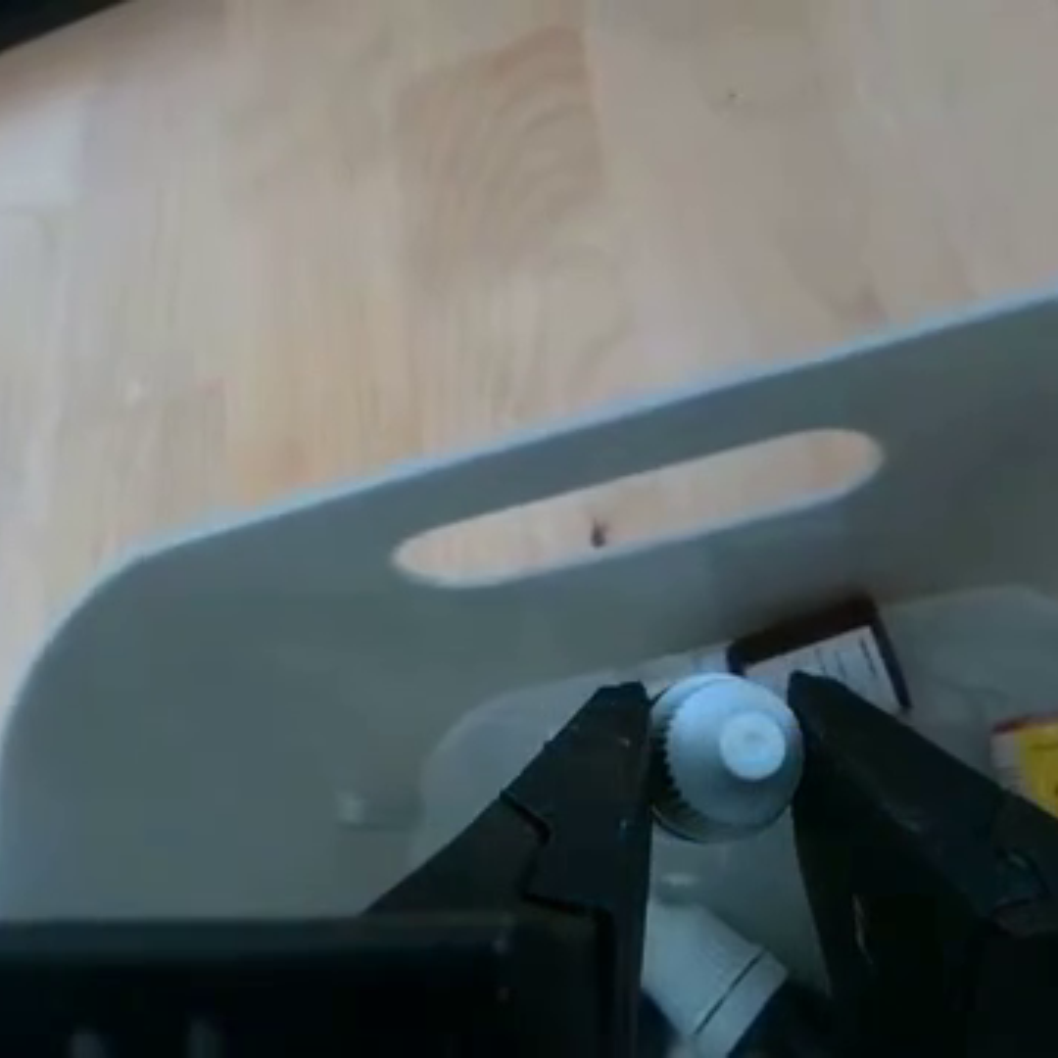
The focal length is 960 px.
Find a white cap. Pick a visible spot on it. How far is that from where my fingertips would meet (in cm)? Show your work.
Where the fingertips would meet: at (710, 705), depth ≈ 11.0 cm
White cap: at (727, 739), depth ≈ 8.9 cm
Ahead = object depth - fingertip depth = 8.9 - 11.0 = -2.1 cm
Right of the fingertips ≈ 0.0 cm
Down from the fingertips ≈ 0.0 cm
Total distance = √(ahead² + right² + down²) = √((-2.1)² + 0.0² + 0.0²) = 2.1 cm
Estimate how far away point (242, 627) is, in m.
0.109
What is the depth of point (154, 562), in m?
0.095
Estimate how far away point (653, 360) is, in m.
0.176
